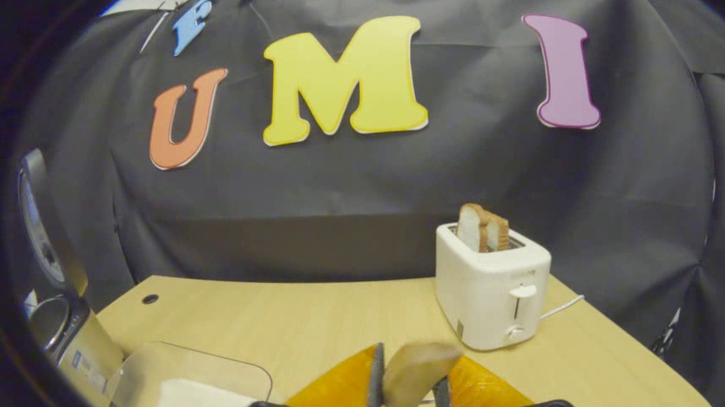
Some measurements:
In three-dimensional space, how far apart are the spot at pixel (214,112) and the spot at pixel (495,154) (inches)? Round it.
26 inches

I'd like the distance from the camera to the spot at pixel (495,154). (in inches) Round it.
19 inches

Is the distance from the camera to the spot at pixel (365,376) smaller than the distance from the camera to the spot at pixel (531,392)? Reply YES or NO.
YES

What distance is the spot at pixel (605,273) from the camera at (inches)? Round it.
17 inches

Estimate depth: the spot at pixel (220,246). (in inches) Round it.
25 inches

